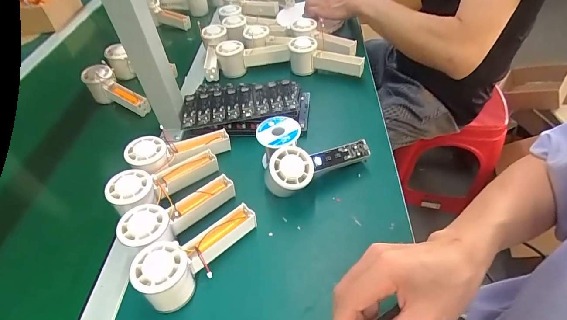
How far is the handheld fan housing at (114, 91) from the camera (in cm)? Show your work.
Edges: (85, 67), (143, 117)
Actual span ≈ 15.0 cm
Span in pixels = √((143 − 85)² + (117 − 67)²) = 77 px
Focal length ≈ 320 px
Depth = focal length × actual span ÷ span in pixels = 320 × 15.0 ÷ 77 = 62.3 cm
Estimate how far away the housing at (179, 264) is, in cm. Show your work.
Edges: (147, 301), (244, 203)
Actual span ≈ 16.1 cm
Span in pixels = √((244 − 147)² + (301 − 203)²) = 138 px
Depth = focal length × actual span ÷ span in pixels = 320 × 16.1 ÷ 138 = 37.3 cm
